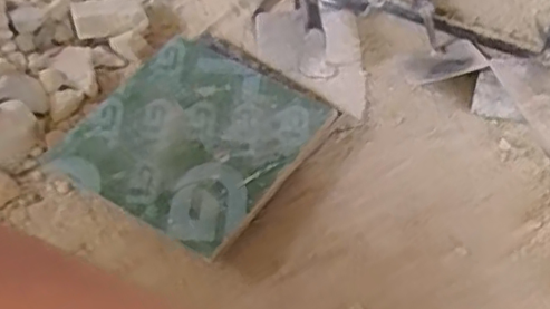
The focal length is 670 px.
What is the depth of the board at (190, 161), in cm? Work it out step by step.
Endpoints: (44, 159), (336, 113)
Actual size: about 36.5 cm
Size in the image = sqrt((336 - 44)^2 + (159 - 113)^2) = 296 px
Distance = focal length * actual size / size in the image = 670 * 36.5 / 296 = 82.6 cm
